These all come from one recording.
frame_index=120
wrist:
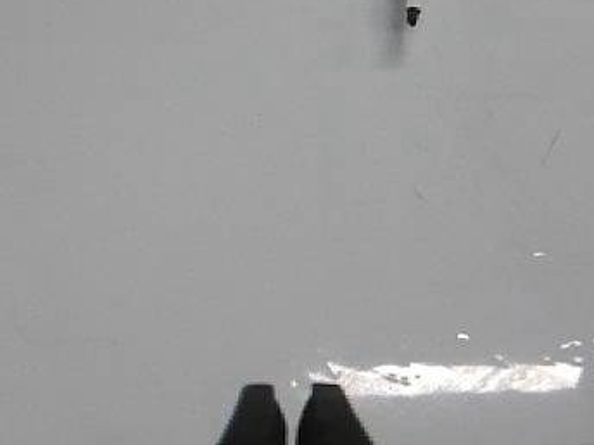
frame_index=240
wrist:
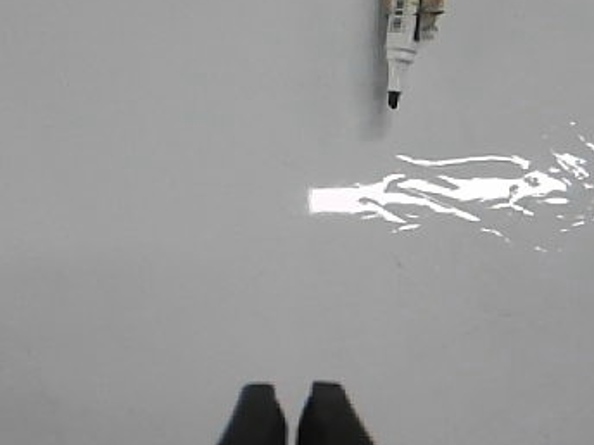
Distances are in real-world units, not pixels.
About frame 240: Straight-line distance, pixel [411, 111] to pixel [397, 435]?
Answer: ~0.150 m
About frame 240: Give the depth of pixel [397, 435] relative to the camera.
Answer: ~0.395 m
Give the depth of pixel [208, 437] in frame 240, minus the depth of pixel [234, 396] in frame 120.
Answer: 0.054 m
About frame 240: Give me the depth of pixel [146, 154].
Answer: ~0.392 m
